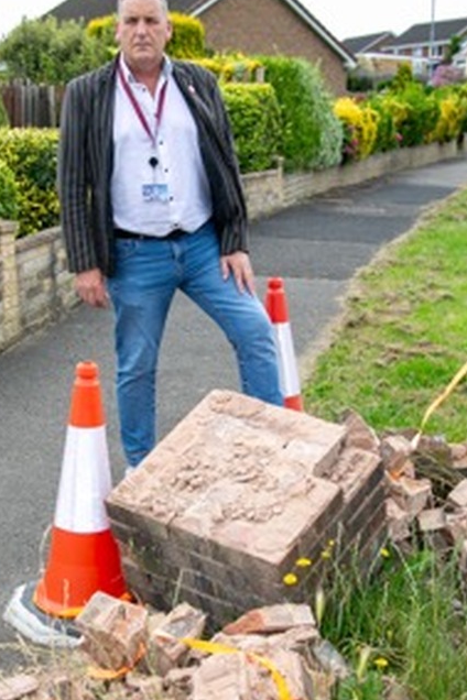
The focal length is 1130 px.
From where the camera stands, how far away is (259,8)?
37.7 metres

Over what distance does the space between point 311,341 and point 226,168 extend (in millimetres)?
3469

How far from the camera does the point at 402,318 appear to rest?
826cm

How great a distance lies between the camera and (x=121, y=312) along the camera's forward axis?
435cm

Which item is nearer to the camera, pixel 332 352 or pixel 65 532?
pixel 65 532

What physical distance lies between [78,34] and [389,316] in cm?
2417

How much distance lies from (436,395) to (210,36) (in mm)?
31430

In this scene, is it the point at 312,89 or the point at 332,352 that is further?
the point at 312,89

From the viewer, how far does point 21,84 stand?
14959mm

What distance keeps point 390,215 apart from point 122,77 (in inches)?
427

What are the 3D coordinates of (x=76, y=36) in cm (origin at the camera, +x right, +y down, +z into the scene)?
(-420, -835, 3032)

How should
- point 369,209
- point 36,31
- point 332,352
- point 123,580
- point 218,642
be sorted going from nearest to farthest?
point 218,642 → point 123,580 → point 332,352 → point 369,209 → point 36,31

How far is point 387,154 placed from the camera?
66.8 ft

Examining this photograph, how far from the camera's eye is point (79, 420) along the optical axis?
3760mm

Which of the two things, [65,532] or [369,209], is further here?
[369,209]

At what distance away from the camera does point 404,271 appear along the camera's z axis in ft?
34.0

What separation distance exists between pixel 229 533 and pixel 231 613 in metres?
0.24

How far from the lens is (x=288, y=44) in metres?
38.6

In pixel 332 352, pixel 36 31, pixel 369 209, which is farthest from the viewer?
pixel 36 31

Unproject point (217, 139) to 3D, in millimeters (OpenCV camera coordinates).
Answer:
(-62, -796, 4314)

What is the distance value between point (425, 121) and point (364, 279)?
1297 centimetres

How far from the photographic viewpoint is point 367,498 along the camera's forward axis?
361cm

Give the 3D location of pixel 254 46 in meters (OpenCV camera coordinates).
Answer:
(0.68, -9.90, 37.50)
